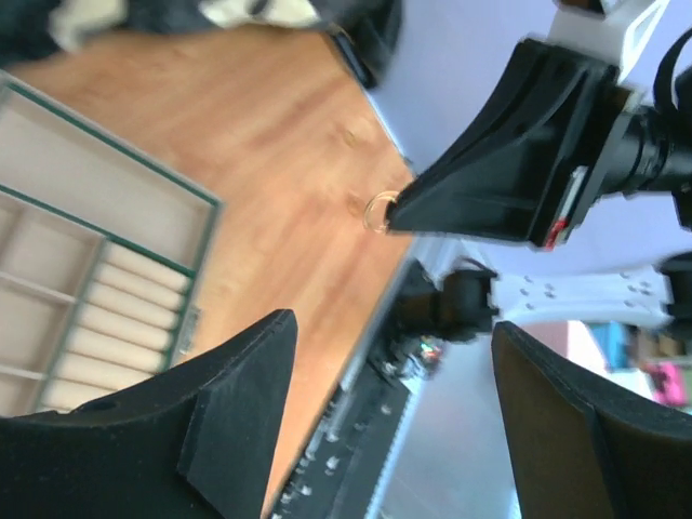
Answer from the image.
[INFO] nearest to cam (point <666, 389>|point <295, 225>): point <295, 225>
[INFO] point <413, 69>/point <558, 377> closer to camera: point <558, 377>
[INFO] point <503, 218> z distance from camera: 25 centimetres
